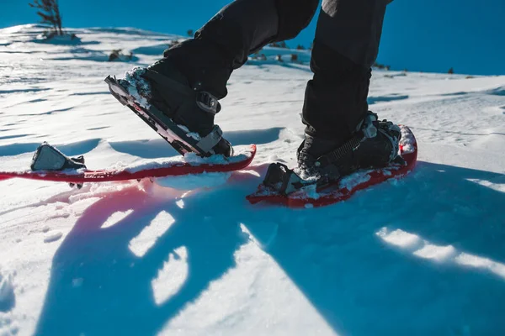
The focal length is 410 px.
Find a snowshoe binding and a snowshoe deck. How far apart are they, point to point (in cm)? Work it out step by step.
Snowshoe binding: pixel (338, 157), depth ≈ 87.9 cm
Snowshoe deck: pixel (344, 183), depth ≈ 84.3 cm
Offset in the image plane ≈ 5.5 cm
Depth offset = 87.9 - 84.3 = 3.6 cm
Straight-line distance = √(offset in the image plane² + depth offset²) = √(5.5² + 3.6²) = 6.6 cm
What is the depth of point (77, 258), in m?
0.65
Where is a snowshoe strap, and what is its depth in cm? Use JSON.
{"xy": [351, 143], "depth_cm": 88.5}
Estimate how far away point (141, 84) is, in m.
0.87
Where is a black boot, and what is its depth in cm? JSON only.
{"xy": [187, 89], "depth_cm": 88.6}
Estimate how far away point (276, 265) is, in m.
0.63
